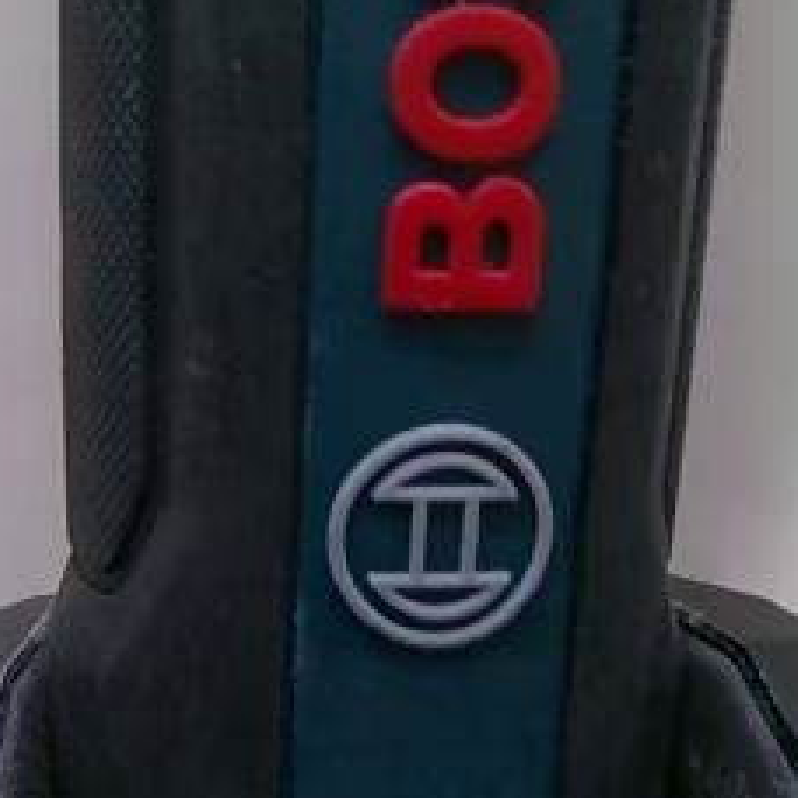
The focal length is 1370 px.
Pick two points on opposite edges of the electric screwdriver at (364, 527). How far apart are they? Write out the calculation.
Real span ≈ 3.2 cm
Opposite edges: (70, 522), (669, 533)
Span in pixels = √((669 - 70)² + (533 - 522)²) = 599 px
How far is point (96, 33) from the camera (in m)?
0.066
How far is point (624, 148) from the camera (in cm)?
6.5
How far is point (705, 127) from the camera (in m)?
0.068
